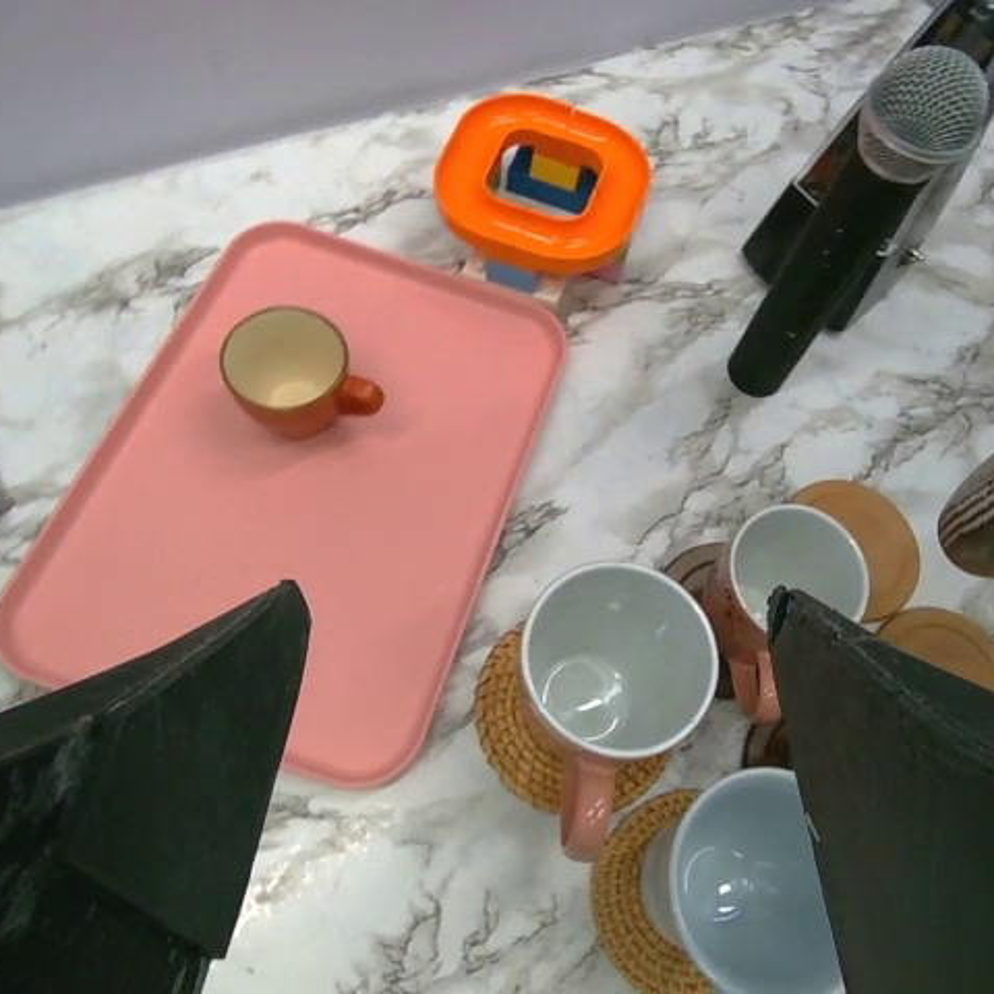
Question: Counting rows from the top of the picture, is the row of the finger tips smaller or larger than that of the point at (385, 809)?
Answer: smaller

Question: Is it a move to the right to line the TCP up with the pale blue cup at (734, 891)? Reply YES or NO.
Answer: YES

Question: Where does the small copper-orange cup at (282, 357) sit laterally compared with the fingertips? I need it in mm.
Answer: 145 millimeters left

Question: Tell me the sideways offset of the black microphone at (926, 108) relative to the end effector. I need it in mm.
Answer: 155 millimeters right

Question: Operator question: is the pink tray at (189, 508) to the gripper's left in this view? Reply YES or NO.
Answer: YES

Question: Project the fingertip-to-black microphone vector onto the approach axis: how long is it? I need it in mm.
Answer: about 261 millimeters

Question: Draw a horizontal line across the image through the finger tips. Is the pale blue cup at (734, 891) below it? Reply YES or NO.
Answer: YES

